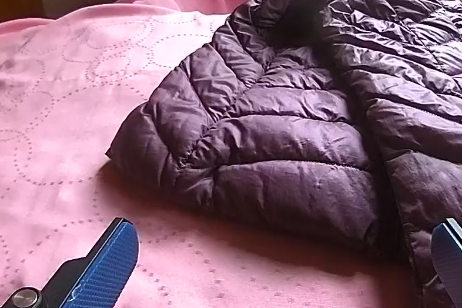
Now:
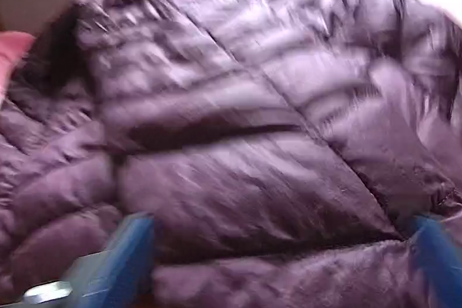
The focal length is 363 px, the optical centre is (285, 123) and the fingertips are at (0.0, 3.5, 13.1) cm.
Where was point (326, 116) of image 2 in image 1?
out of view
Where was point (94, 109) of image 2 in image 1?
[331, 84]
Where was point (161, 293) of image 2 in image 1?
[420, 249]
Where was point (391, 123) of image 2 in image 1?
out of view
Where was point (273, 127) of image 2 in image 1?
out of view
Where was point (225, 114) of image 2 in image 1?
out of view
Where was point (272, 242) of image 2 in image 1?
out of view
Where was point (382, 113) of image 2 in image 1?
out of view
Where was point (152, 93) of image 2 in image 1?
[422, 105]
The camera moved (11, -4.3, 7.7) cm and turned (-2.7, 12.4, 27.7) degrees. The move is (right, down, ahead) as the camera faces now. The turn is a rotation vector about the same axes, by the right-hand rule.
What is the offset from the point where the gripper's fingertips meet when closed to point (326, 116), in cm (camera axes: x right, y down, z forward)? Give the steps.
In image 1: out of view, so can't triangulate
Depth by eye ≈ 15.8 cm
Right of the camera = (x - centre x) × depth / focal length = (326 - 285) × 15.8 / 363 = 1.8 cm
Down from the camera = (y - centre y) × depth / focal length = (116 - 123) × 15.8 / 363 = -0.3 cm
Offset = (right, down, depth) - fingertips = (1.8, -0.3, 15.8) - (0.0, 3.5, 13.1) = (1.8, -3.8, 2.7) cm
Is that point where the fingertips would close? no
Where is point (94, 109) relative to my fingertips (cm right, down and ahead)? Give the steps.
In image 1: (331, 84)
Lens distortion: too large to triangulate
Depth by eye ≈ 27.8 cm
Right of the camera ≈ -16.2 cm
Down from the camera ≈ -1.2 cm
Offset = (right, down, depth) - fingertips = (-16.2, -1.2, 27.8) - (0.0, 3.5, 13.1) = (-16.2, -4.7, 14.7) cm
Is that point where the fingertips would close? no
